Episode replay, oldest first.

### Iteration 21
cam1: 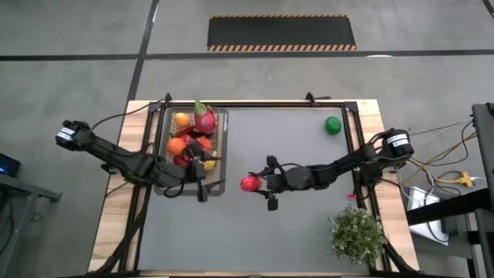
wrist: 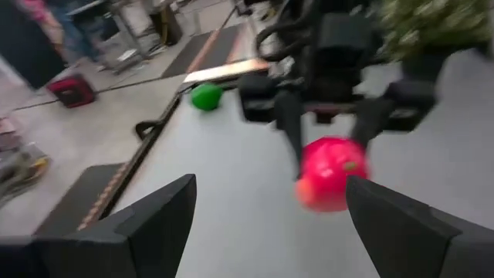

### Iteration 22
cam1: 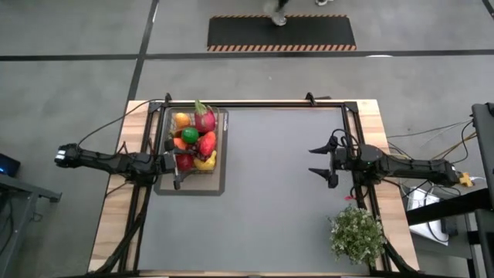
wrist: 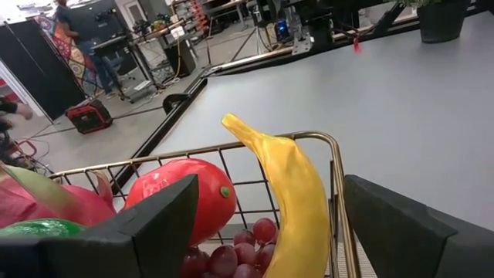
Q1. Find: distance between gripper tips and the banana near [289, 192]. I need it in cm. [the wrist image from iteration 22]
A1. 4.7 cm.

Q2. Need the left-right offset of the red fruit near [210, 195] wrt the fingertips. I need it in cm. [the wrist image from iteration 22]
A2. Left by 3.4 cm.

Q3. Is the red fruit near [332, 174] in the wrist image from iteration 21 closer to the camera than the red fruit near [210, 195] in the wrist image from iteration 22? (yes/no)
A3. No.

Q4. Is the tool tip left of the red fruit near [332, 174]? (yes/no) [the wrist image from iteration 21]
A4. Yes.

